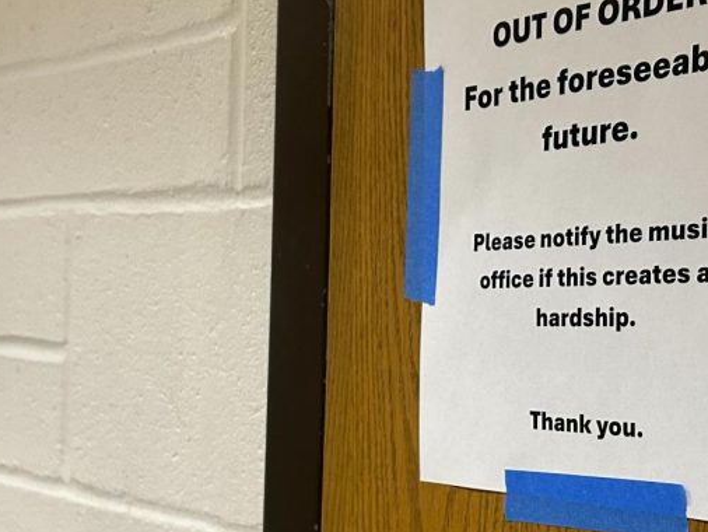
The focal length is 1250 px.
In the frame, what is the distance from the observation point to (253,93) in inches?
35.5

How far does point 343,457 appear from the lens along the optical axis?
0.80 metres

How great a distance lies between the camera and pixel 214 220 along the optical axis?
937mm

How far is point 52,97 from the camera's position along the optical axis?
1.13 m

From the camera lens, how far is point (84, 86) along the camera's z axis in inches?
42.8

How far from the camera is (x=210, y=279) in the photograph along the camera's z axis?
0.94m

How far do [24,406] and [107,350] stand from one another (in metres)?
0.15

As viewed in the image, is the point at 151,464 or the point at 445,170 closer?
the point at 445,170

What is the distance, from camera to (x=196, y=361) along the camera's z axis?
95cm

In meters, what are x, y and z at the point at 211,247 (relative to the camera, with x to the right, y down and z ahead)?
(-0.10, -0.01, 0.94)

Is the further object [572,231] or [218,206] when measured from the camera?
[218,206]

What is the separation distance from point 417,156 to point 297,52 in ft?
0.47

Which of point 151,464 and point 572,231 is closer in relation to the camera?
point 572,231

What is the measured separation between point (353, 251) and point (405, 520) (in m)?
0.17

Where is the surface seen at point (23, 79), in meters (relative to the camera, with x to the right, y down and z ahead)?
(-0.29, -0.17, 1.17)

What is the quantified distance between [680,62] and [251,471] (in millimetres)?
436

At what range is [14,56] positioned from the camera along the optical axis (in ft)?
3.89

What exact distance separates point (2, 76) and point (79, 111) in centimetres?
15

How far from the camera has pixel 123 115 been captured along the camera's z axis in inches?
40.8

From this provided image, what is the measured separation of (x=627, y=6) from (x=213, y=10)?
0.39m

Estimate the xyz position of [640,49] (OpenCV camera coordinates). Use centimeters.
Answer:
(15, -11, 63)
